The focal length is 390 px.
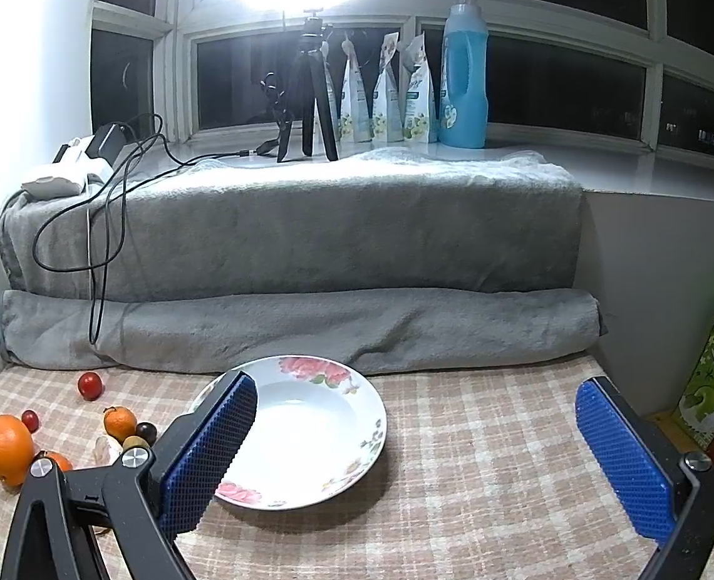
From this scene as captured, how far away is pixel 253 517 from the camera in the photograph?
0.863 ft

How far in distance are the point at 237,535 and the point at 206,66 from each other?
1.226 m

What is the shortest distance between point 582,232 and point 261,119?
1.023m

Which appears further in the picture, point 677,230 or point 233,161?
point 233,161

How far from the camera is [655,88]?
921mm

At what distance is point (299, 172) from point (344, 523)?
0.340 meters

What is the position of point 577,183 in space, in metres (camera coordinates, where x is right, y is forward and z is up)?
(0.246, 0.371, 0.119)

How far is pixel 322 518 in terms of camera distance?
26.3cm

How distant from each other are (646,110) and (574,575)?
1.467m

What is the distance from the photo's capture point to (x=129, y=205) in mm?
388

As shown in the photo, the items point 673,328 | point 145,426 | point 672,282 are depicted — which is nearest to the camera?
point 145,426

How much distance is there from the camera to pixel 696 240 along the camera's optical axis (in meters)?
0.394

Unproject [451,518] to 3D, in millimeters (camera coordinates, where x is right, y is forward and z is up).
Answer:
(65, 252, -177)

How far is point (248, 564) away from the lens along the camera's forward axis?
8.75 inches

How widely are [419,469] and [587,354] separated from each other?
254mm

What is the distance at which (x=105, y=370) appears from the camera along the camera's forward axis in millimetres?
417

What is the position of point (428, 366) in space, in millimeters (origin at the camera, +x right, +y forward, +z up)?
(76, 407, -83)

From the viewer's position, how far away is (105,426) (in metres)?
0.310

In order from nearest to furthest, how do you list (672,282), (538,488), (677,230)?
(538,488)
(677,230)
(672,282)

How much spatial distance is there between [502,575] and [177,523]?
241 millimetres

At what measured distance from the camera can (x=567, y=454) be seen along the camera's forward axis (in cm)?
28.7

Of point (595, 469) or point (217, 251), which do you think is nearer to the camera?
point (595, 469)
